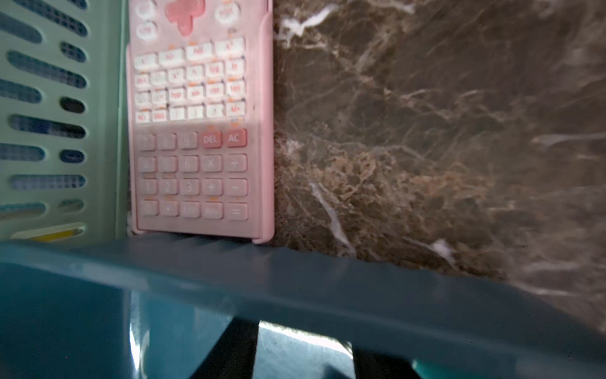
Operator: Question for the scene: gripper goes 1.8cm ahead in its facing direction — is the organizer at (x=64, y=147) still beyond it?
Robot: Yes.
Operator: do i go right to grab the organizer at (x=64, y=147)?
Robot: No.
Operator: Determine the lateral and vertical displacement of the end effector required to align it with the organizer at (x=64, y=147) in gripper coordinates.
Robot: 12.1cm to the left, 5.7cm up.
